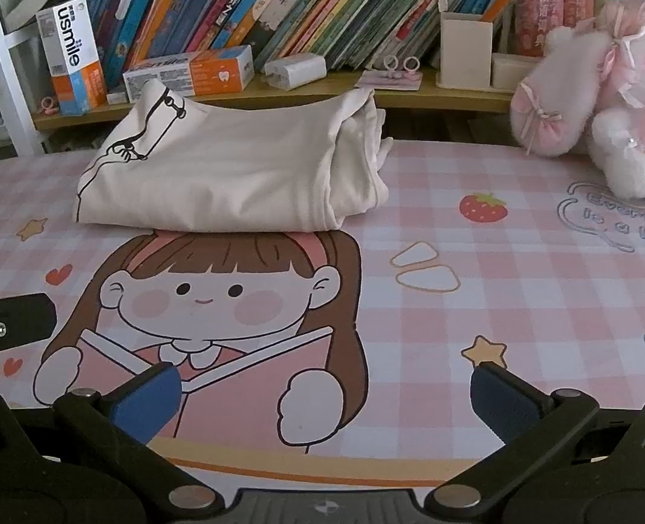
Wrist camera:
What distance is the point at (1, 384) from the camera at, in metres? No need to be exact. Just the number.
0.24

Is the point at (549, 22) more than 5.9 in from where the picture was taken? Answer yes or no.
yes

